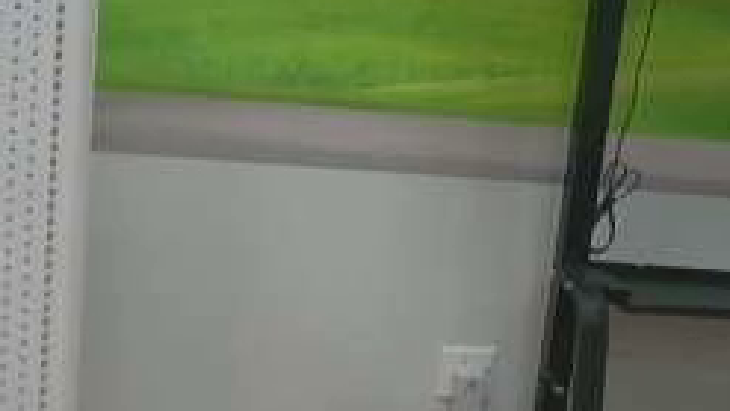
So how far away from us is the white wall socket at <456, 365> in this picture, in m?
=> The white wall socket at <456, 365> sits about 1.787 m away.
